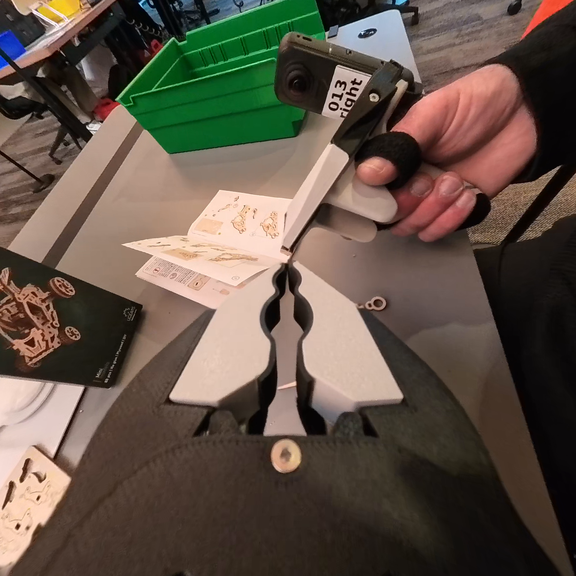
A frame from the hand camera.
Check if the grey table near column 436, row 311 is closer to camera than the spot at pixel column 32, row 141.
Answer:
Yes
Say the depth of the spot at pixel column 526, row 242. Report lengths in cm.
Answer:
27cm
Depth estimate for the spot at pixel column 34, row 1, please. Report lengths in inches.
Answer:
67in
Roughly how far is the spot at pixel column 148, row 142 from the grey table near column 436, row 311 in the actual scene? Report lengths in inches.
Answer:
25in
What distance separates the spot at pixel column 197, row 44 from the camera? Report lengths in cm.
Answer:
46cm
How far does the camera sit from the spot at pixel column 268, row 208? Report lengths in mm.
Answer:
317mm
